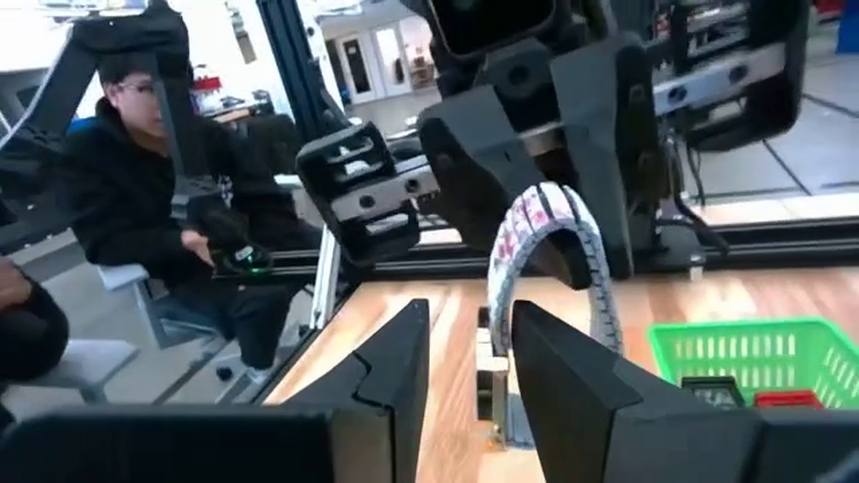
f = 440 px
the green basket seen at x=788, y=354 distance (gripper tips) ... 314 mm
